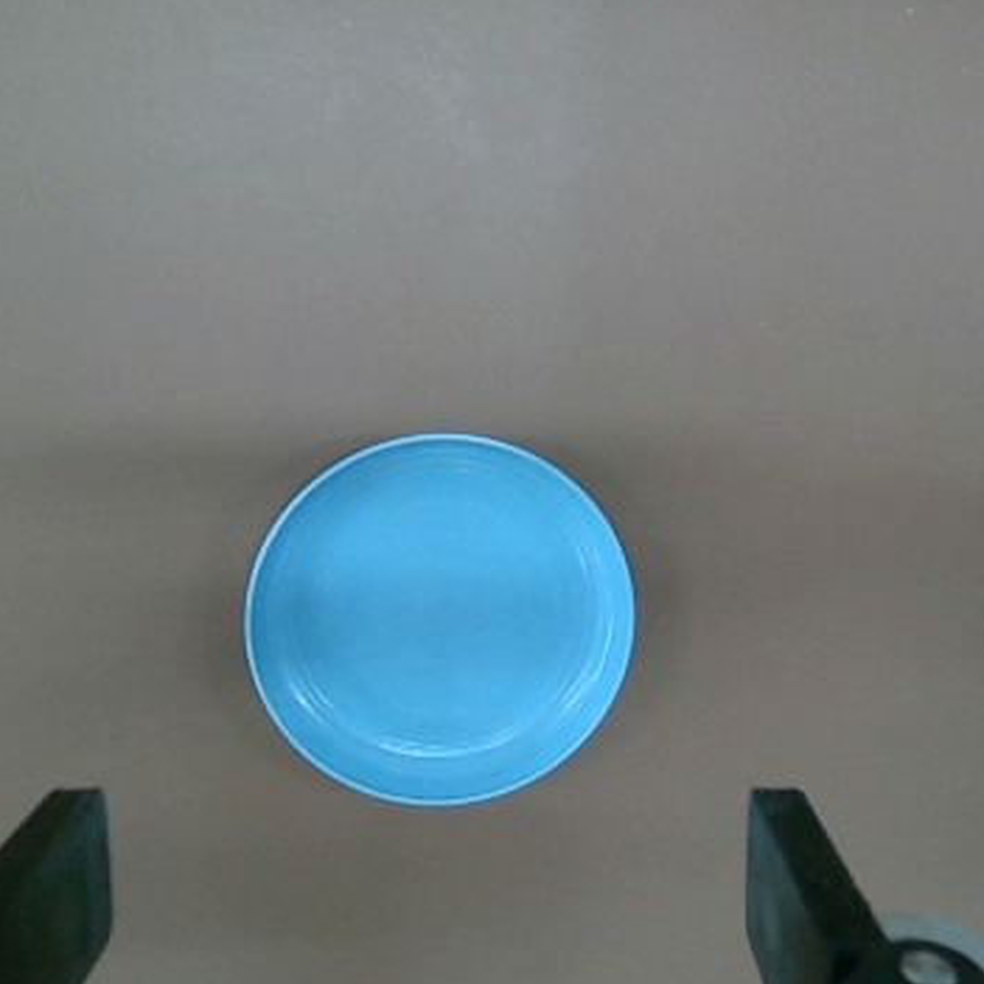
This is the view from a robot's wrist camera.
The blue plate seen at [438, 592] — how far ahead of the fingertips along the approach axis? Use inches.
15.7 inches
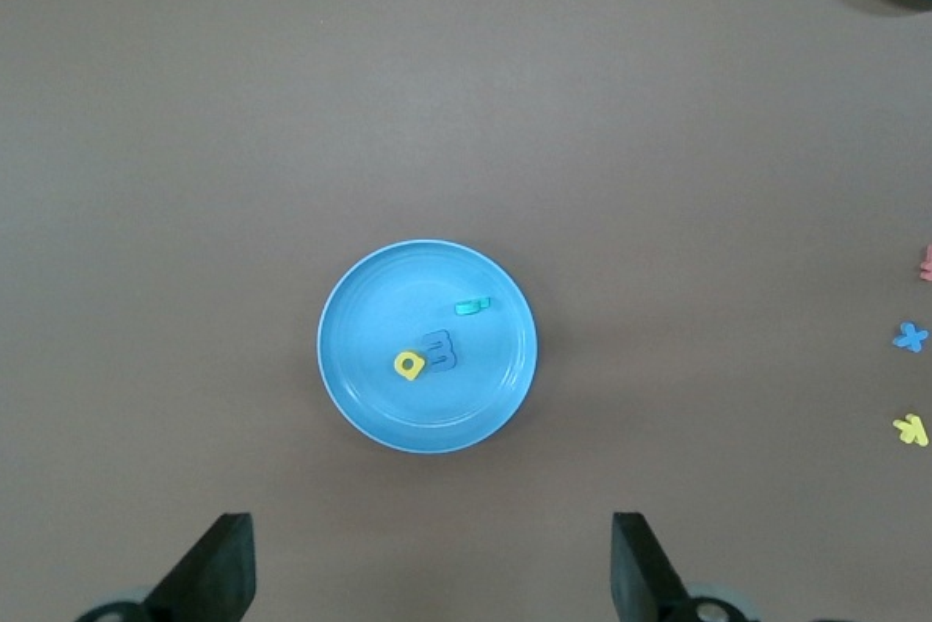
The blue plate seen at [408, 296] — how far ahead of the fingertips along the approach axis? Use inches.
15.6 inches
